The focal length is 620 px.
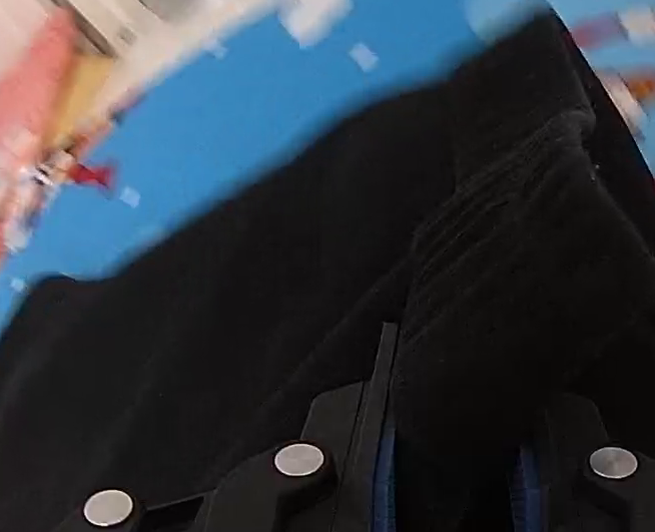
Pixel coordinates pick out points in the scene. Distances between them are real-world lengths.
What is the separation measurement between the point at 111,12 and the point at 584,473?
977 millimetres

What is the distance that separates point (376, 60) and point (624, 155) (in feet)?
0.620

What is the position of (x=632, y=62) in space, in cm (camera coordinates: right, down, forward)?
(12.7, -8.5, 22.8)

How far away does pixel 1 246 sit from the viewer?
2.033 ft

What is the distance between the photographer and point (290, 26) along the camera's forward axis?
1.430 feet

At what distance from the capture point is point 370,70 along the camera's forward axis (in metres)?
0.343

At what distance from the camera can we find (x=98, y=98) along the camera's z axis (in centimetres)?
79.8

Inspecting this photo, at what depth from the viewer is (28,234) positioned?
0.570 meters

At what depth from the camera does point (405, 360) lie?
10.8 centimetres

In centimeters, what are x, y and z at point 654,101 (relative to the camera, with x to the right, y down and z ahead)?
(12.7, -6.3, 21.2)

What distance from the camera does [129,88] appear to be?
713 millimetres

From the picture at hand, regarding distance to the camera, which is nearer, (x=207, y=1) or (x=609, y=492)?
(x=609, y=492)

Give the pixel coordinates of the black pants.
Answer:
(244,328)

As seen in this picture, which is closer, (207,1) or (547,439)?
(547,439)

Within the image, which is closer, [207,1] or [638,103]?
[638,103]

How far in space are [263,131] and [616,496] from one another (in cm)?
33.6

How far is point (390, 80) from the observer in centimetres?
32.5

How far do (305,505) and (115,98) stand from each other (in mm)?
741
